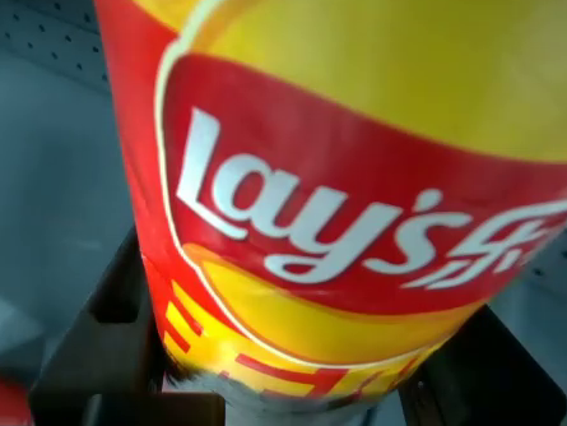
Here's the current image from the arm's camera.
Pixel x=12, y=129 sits 28.6 cm from the camera.
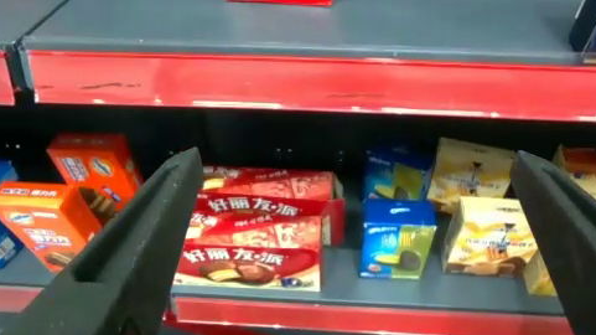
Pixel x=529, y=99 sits 29.9 cm from the camera.
